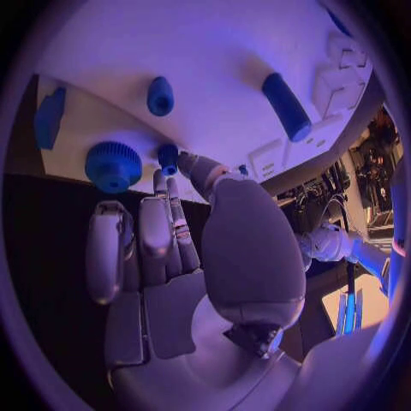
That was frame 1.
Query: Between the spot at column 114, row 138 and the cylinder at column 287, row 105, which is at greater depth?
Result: The spot at column 114, row 138
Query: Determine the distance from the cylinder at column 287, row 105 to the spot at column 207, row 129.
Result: 6.3 centimetres
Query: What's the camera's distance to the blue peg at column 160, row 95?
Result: 4.0 centimetres
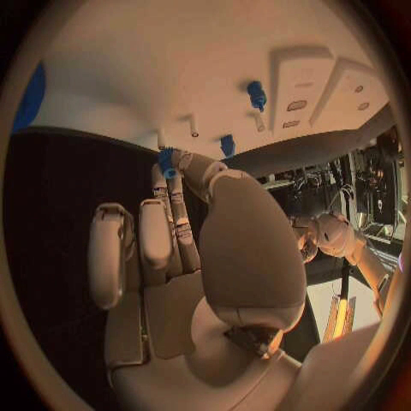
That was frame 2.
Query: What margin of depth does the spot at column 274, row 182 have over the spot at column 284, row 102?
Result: 121.8 centimetres
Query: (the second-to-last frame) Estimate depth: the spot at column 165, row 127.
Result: 7.5 centimetres
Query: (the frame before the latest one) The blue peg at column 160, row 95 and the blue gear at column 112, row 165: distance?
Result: 7.8 centimetres
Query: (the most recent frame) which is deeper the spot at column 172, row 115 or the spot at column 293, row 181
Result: The spot at column 293, row 181
